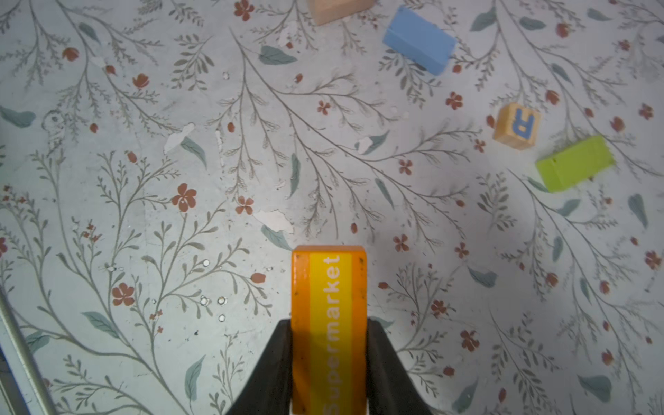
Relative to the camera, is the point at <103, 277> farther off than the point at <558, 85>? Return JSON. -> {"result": false}
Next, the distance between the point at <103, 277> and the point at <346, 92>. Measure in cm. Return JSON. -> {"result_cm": 23.4}
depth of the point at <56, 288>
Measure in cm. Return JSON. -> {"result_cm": 16.6}
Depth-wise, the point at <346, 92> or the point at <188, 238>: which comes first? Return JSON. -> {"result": "point at <188, 238>"}
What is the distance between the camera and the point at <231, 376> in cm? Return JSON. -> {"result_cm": 17.1}
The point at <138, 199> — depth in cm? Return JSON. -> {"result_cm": 17.9}
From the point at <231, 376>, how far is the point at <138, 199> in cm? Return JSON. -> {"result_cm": 14.4}
